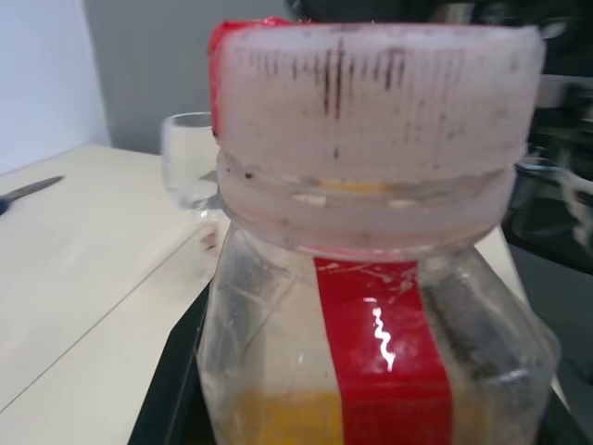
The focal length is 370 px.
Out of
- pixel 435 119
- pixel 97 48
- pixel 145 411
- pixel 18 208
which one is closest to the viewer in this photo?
pixel 145 411

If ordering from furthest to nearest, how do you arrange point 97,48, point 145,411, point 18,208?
point 97,48
point 18,208
point 145,411

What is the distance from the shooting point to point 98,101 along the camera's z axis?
0.765 m

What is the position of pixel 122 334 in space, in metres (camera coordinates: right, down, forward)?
(-0.147, 0.093, 0.307)

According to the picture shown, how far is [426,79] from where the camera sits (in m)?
0.079

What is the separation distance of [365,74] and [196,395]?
0.071 meters

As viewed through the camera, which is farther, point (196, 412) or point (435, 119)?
point (435, 119)

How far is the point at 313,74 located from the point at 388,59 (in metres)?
0.016

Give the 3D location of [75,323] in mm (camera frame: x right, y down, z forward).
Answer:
(-192, 86, 314)

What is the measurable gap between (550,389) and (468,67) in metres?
0.071

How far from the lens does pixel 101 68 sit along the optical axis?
29.15 inches

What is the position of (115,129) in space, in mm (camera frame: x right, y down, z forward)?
(-394, -208, 791)

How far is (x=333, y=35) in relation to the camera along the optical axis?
77 mm

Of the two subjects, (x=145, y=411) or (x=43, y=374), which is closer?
(x=145, y=411)

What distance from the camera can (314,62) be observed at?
3.10 inches

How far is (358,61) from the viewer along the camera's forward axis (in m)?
0.078

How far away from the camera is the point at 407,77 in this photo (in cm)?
7.9

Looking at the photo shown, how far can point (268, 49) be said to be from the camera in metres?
0.082

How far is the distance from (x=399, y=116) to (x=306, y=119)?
0.021m

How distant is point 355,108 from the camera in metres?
0.080

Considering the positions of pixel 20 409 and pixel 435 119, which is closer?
pixel 435 119

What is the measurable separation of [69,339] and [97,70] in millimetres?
647

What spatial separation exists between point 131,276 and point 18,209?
246mm
